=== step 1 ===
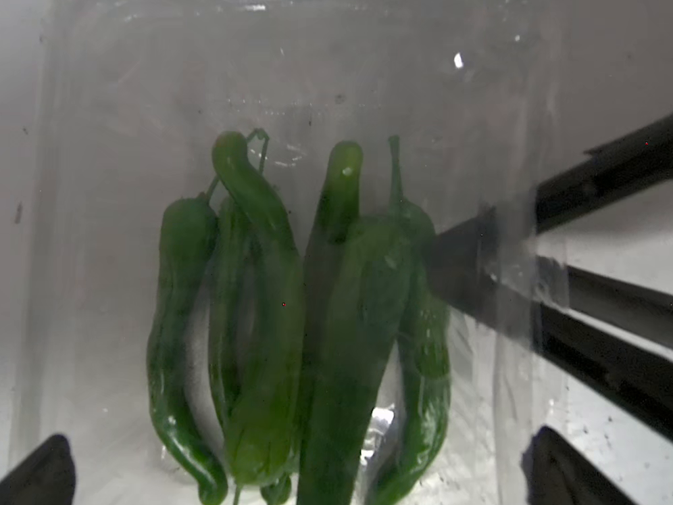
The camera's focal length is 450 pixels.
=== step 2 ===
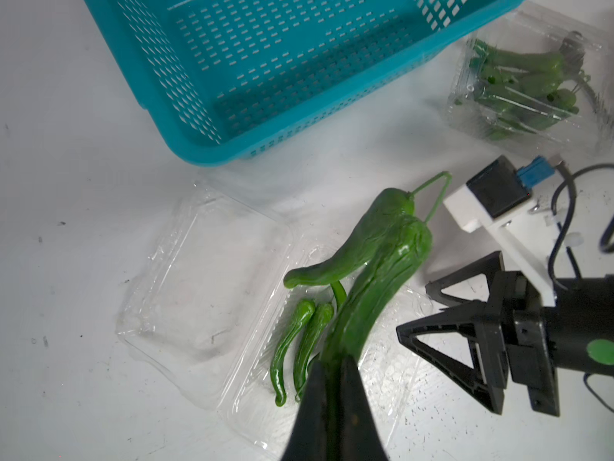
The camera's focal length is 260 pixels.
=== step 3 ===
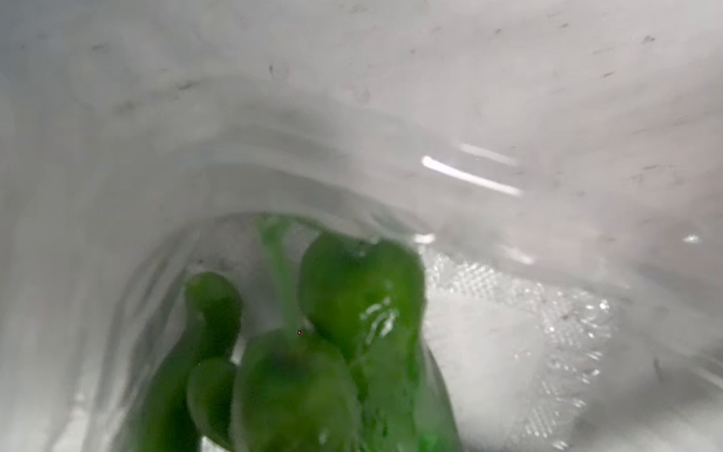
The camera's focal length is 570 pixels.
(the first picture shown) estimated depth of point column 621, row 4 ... 6.6 inches
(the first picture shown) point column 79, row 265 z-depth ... 6.7 inches
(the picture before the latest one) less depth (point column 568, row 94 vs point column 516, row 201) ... point column 516, row 201
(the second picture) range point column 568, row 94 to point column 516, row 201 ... 9.3 inches
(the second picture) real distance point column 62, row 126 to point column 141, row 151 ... 3.4 inches
